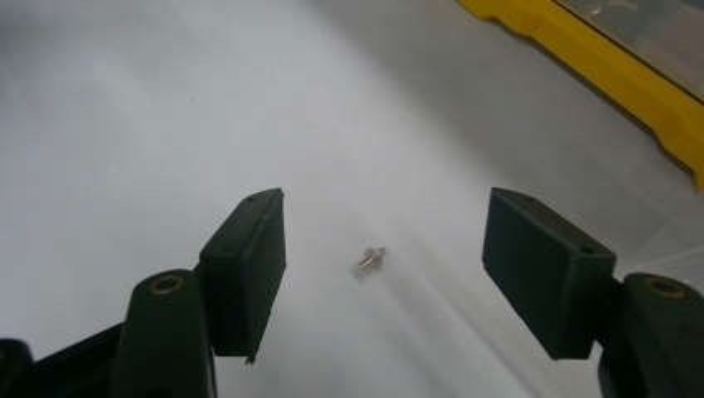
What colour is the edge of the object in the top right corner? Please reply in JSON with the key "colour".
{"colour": "yellow"}

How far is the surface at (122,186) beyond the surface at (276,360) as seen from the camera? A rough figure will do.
Around 3 cm, I think.

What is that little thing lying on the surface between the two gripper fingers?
It is a small, shiny metal piece that looks like a screw or threaded fastener.

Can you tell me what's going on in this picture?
Two dark gripper fingers are held open above a pale surface with a tiny metal part lying between them, and part of a yellow-edged object shows in the corner.

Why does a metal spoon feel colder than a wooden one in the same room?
Metal conducts heat away from your hand faster than wood does.

